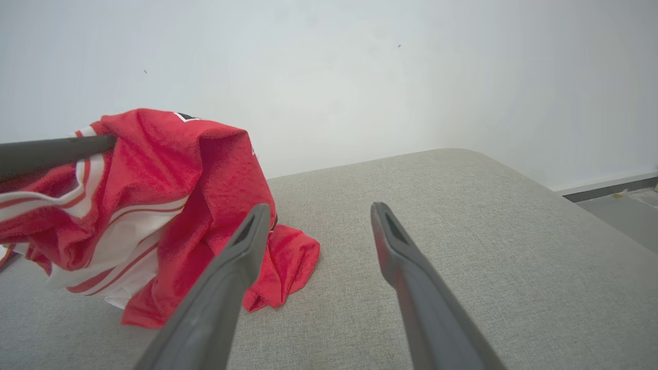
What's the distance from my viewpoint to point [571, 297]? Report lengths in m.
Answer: 0.206 metres
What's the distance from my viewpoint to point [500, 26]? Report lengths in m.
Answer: 0.565 metres
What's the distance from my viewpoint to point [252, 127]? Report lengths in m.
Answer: 0.622 metres
